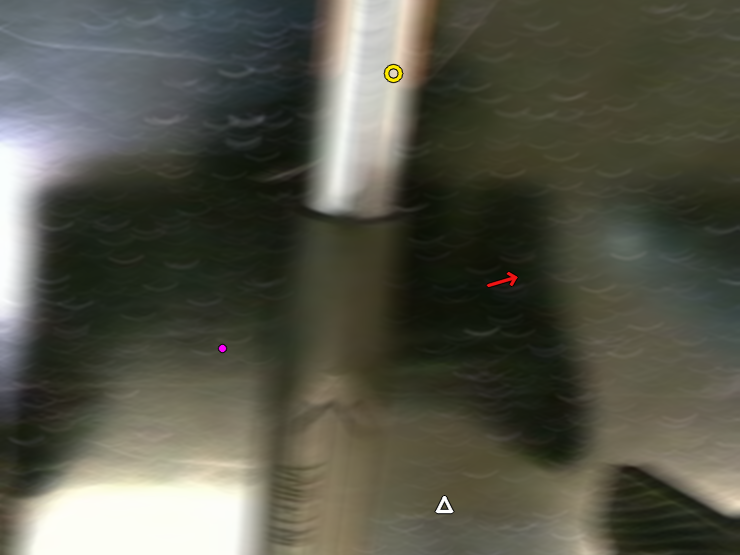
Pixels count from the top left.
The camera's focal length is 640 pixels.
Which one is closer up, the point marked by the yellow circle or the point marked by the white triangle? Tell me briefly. It's the point marked by the yellow circle.
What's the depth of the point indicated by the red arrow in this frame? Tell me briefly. Roughly 9.6 centimeters.
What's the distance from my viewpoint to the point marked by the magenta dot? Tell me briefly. Maybe 9.4 centimeters.
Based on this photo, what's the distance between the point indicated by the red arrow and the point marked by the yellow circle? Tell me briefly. Straight line: 3.5 centimeters.
